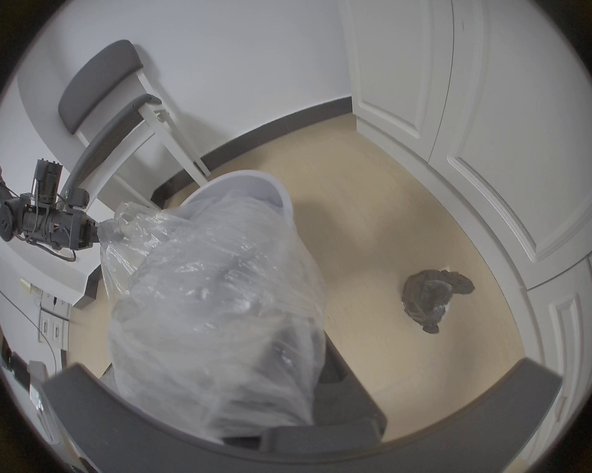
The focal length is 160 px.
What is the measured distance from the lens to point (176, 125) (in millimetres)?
532

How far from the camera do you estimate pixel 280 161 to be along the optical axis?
0.642 metres

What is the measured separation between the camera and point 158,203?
725 mm

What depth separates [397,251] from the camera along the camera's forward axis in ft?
1.140

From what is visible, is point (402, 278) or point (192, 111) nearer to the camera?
point (402, 278)

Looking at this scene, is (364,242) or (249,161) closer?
(364,242)

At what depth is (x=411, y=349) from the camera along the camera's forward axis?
0.242 meters

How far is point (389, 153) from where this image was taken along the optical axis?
50.1 centimetres

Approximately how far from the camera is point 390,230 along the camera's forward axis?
37.7 cm

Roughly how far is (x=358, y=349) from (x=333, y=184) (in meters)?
0.455

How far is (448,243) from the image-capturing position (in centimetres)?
31.6

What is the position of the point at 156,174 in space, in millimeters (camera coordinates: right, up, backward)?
(-726, 323, -651)

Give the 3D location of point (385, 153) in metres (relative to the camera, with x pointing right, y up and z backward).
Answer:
(0.331, 0.307, -0.516)

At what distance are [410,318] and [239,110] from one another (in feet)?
3.083

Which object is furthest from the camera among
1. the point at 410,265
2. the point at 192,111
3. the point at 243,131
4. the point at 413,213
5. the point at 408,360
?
the point at 243,131

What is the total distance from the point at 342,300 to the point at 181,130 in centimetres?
90.2

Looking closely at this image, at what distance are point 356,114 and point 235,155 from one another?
1.966 ft

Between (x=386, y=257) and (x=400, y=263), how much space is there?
0.035 meters

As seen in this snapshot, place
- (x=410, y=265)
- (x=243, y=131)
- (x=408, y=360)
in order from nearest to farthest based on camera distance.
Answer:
(x=408, y=360) → (x=410, y=265) → (x=243, y=131)

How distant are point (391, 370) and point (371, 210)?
38.5 cm

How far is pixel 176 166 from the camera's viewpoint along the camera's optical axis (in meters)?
0.674

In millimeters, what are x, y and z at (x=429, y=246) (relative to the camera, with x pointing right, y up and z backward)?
(328, -24, -329)

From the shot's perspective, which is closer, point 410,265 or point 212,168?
point 410,265
